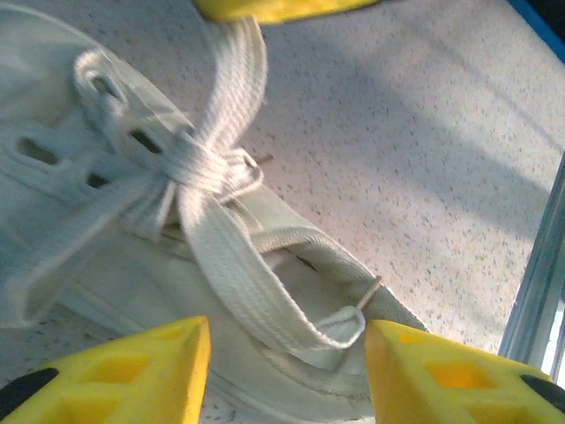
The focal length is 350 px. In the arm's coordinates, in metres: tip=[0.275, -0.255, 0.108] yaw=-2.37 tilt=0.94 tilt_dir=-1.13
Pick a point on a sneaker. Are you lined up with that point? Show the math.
Sneaker: at (44, 53)
Where the gripper would land if lowered straight down: (272, 339)
Error right in the picture ≈ -0.088 m
Error up in the picture ≈ 0.107 m
Picture right, in the arm's axes = (cos(yaw), sin(yaw)) = (cos(-2.37), sin(-2.37)) = (-0.717, -0.697)
Picture up, in the arm's axes = (-sin(yaw), cos(yaw)) = (0.697, -0.717)
Move = error right × picture right + error up × picture up = -0.088 × (-0.717, -0.697) + 0.107 × (0.697, -0.717) = (0.138, -0.015) m
Goal = tip + move = (0.275, -0.255) + (0.138, -0.015) = (0.413, -0.270) m
Length of the move = √(0.138² + (-0.015)²) = 0.139 m
Lined up (within 0.02 m)? 0.139 ≥ 0.02, so no
